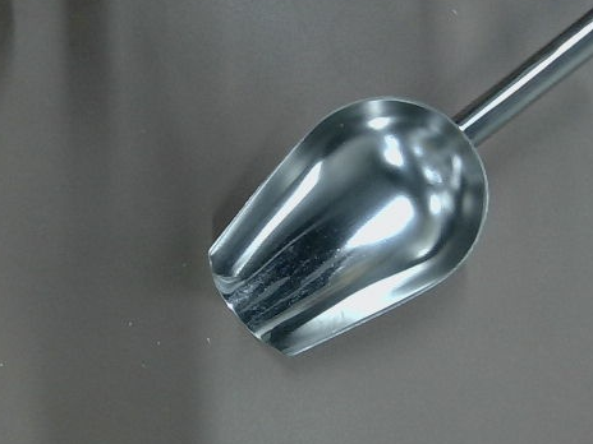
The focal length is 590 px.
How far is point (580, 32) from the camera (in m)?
0.270
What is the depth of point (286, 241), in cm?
30.7
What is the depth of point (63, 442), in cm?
32.3
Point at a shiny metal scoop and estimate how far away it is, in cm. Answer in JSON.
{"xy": [368, 216], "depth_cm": 30.3}
